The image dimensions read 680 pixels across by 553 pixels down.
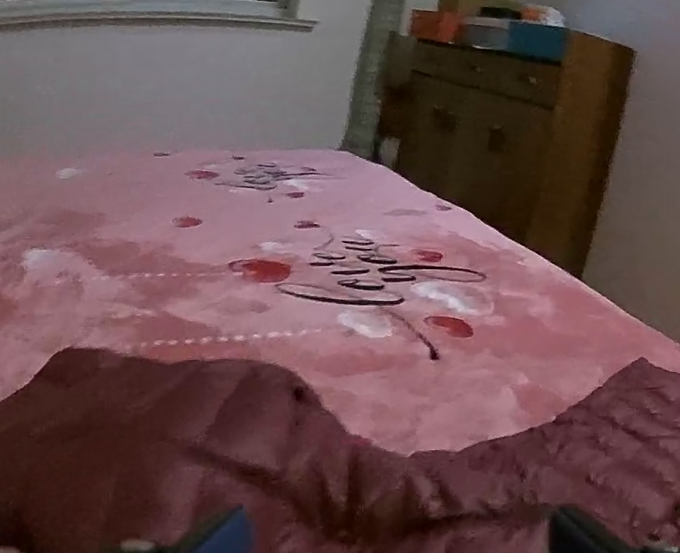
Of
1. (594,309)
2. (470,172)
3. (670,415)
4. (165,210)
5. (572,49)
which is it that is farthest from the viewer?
(470,172)

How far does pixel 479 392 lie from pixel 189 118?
2175mm

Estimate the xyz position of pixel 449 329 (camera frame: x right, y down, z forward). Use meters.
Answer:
(0.123, 0.059, 0.690)

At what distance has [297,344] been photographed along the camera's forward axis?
625 mm

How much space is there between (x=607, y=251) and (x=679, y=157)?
1.356 feet

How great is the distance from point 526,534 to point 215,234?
71.0 cm

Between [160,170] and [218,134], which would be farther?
[218,134]

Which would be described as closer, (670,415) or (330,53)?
(670,415)

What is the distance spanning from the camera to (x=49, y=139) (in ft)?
7.497

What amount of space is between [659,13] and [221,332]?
67.42 inches

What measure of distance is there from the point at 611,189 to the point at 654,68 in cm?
42.7

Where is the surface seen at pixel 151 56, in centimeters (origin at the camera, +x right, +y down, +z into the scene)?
(-76.7, -90.7, 232.5)

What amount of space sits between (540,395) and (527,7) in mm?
1787

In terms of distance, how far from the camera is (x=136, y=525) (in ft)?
0.851

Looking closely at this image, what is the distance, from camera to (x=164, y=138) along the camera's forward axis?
8.052 ft

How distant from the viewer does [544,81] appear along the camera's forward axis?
5.730 ft

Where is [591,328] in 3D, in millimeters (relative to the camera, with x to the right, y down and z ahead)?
(315, 60, 731)

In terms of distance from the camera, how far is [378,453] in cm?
36.3

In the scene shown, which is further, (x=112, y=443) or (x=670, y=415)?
(x=670, y=415)

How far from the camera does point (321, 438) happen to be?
0.357m

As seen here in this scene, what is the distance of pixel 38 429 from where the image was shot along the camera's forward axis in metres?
0.322

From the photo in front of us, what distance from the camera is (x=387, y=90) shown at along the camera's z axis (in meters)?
2.585

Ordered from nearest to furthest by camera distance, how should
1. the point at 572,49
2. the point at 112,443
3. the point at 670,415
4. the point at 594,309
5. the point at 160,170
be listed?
the point at 112,443 → the point at 670,415 → the point at 594,309 → the point at 160,170 → the point at 572,49
